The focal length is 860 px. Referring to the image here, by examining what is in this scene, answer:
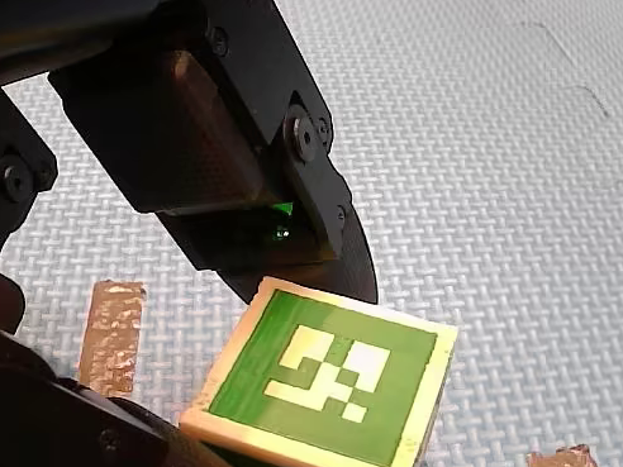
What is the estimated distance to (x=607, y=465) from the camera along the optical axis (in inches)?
6.04

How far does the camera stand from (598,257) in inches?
8.08

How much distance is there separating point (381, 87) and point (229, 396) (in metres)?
0.172

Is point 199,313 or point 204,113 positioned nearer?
point 204,113

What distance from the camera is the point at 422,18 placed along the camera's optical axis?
32.1cm

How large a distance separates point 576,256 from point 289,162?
0.107m

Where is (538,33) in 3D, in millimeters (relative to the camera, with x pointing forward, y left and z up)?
(317, -90, 79)

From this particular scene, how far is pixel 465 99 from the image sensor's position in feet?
0.877

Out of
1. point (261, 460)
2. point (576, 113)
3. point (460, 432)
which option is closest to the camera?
point (261, 460)

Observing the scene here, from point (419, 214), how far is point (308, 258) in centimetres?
8.2

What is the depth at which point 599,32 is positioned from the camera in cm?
32.5

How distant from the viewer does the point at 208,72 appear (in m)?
0.110

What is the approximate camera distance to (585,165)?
24.0 centimetres

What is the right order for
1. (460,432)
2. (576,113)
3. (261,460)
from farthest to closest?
(576,113) → (460,432) → (261,460)

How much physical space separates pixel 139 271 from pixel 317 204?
77 millimetres

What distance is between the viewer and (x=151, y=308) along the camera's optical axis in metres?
0.187

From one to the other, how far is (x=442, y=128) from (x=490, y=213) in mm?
43

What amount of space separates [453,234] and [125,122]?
0.114 metres

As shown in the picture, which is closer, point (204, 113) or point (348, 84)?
point (204, 113)

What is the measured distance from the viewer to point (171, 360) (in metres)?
0.174

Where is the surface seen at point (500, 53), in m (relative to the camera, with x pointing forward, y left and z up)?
(0.298, -0.069, 0.066)

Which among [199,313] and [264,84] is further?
[199,313]

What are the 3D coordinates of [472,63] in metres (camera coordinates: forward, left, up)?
(0.290, -0.057, 0.060)
